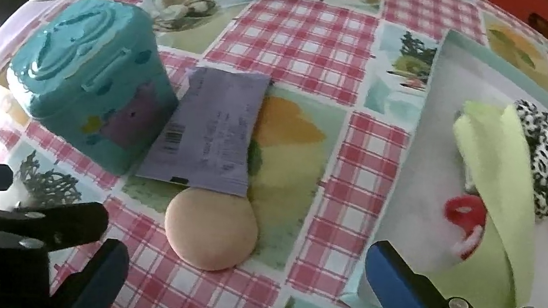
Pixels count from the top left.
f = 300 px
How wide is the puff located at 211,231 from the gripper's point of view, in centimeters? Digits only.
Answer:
5.2
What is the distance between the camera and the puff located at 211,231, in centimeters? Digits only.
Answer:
15.2
